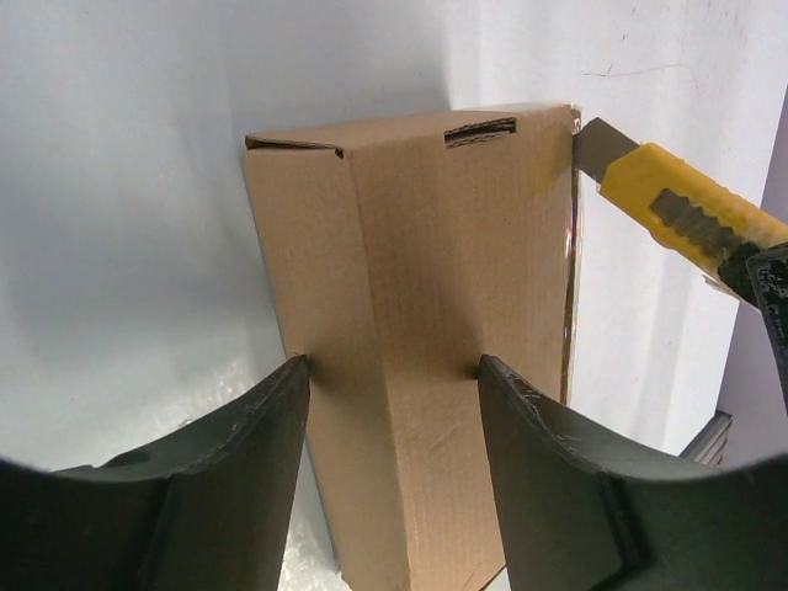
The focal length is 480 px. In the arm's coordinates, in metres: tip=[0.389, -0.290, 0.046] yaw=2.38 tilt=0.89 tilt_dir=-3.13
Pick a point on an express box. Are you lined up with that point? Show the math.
Express box: pixel (431, 283)
Going straight down, the gripper lands at: (392, 356)
Error right in the picture ≈ -0.004 m
Error up in the picture ≈ 0.028 m
Picture right, in the arm's axes = (cos(yaw), sin(yaw)) = (cos(2.38), sin(2.38)) = (-0.724, 0.690)
Picture up, in the arm's axes = (-sin(yaw), cos(yaw)) = (-0.690, -0.724)
Move = error right × picture right + error up × picture up = -0.004 × (-0.724, 0.690) + 0.028 × (-0.690, -0.724) = (-0.016, -0.023) m
New position = tip + move = (0.389, -0.290) + (-0.016, -0.023) = (0.373, -0.313) m
Distance to move = √((-0.016)² + (-0.023)²) = 0.028 m
Lined up (within 0.02 m)? 0.028 ≥ 0.02, so no
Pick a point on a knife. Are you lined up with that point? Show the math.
Knife: pixel (677, 202)
Going straight down, the gripper lands at: (392, 356)
Error right in the picture ≈ 0.061 m
Error up in the picture ≈ 0.046 m
Picture right, in the arm's axes = (cos(yaw), sin(yaw)) = (cos(2.38), sin(2.38)) = (-0.724, 0.690)
Picture up, in the arm's axes = (-sin(yaw), cos(yaw)) = (-0.690, -0.724)
Move = error right × picture right + error up × picture up = 0.061 × (-0.724, 0.690) + 0.046 × (-0.690, -0.724) = (-0.076, 0.009) m
New position = tip + move = (0.389, -0.290) + (-0.076, 0.009) = (0.313, -0.281) m
Distance to move = √((-0.076)² + 0.009²) = 0.077 m
Lined up (within 0.02 m)? 0.077 ≥ 0.02, so no
